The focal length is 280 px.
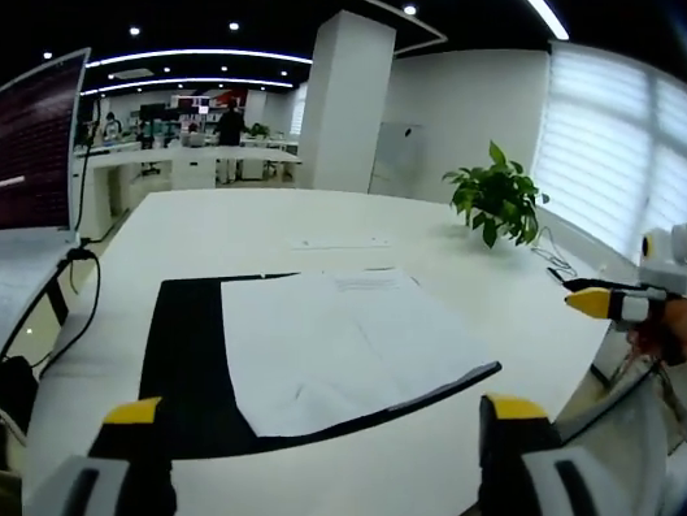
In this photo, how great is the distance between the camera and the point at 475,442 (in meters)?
0.23

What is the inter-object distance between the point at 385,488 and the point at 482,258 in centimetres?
78.5

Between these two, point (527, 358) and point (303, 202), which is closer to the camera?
point (527, 358)

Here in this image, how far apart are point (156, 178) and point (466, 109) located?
4.86 metres

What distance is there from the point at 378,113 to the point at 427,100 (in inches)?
32.34

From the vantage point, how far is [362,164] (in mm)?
3083

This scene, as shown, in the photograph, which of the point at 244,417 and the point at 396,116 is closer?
the point at 244,417

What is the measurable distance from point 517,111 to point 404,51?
2.10 m

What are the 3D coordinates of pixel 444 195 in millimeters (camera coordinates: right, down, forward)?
(1178, -732, 2976)

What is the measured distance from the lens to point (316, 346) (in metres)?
0.34

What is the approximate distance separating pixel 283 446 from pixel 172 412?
0.395ft

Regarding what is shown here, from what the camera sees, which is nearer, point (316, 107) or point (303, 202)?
point (303, 202)

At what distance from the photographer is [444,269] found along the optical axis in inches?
25.82

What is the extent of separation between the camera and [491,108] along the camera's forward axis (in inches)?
90.04

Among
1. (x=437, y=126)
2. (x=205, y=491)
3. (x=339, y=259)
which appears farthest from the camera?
(x=437, y=126)

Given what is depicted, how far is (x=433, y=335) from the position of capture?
15.32 inches

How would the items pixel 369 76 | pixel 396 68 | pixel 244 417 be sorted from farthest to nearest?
1. pixel 396 68
2. pixel 369 76
3. pixel 244 417

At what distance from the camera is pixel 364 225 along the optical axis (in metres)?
0.85

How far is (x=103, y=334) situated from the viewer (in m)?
0.26

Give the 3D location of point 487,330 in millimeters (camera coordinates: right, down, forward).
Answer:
(270, 129, 444)

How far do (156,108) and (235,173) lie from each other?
2.26 meters

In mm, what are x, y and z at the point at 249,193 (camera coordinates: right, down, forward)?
(-360, -258, 1002)

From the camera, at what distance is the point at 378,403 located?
266 millimetres
